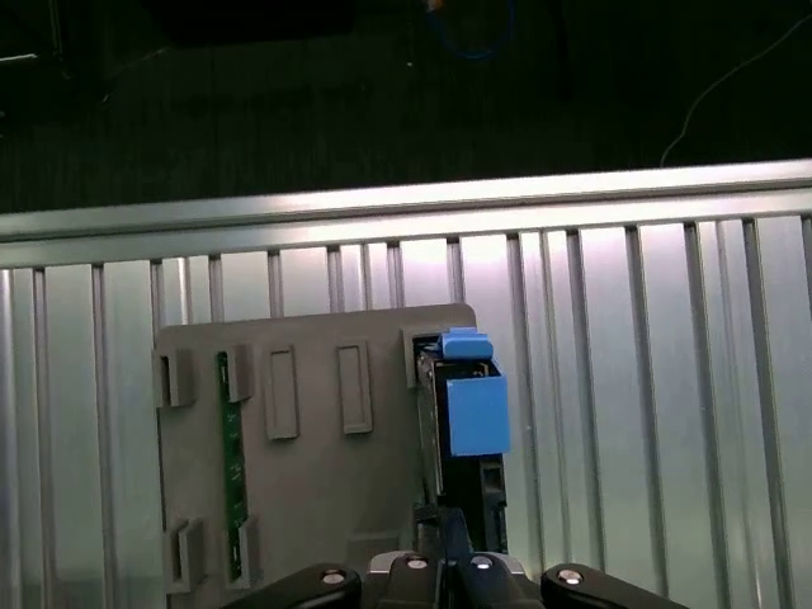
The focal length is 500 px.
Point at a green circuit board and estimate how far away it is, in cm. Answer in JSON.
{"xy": [230, 409], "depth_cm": 30.4}
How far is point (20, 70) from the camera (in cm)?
112.8
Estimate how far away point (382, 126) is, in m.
1.136
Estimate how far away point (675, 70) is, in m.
1.149
